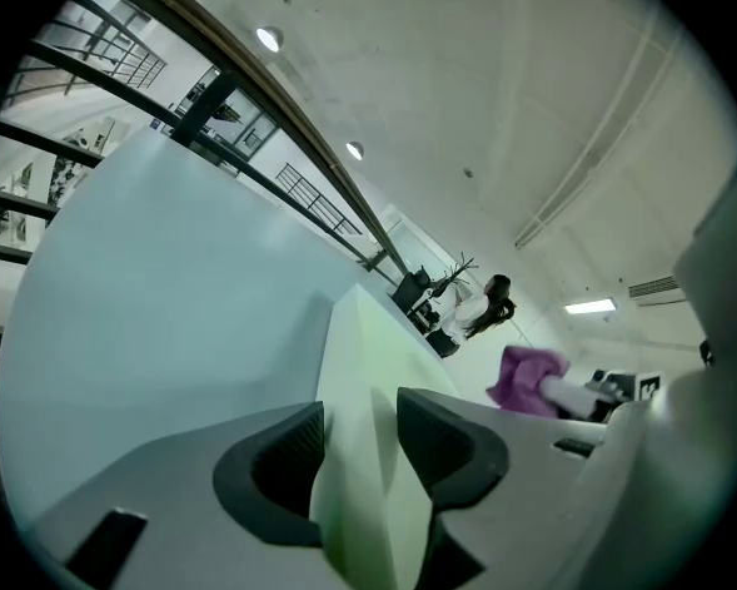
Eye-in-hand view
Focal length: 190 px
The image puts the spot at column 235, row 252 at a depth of 20.5 centimeters.
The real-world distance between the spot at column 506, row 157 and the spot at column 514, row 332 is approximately 349.0 centimeters.
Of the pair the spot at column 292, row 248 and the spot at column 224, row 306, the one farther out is the spot at column 292, row 248.
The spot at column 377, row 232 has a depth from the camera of 115.6 centimeters.
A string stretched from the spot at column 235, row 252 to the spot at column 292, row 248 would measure 18.6 centimeters.
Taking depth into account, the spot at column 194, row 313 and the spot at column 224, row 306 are 3.2 centimeters apart.
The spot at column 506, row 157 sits 229.3 centimeters from the camera.
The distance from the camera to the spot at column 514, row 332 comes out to 355.4 centimeters.
